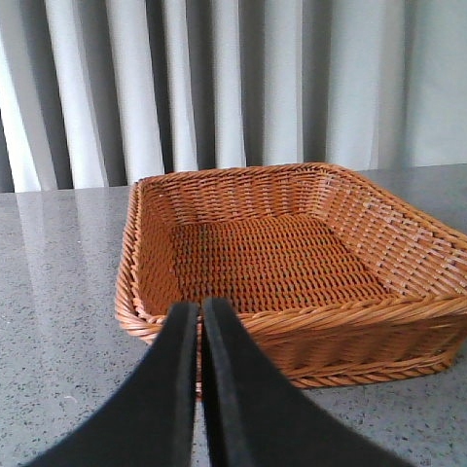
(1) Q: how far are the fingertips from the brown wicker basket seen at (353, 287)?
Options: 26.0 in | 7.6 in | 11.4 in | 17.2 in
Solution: 11.4 in
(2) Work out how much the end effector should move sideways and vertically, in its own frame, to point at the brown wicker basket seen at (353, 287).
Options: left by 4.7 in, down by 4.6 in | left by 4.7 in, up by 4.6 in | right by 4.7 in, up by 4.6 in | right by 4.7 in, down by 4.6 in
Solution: right by 4.7 in, down by 4.6 in
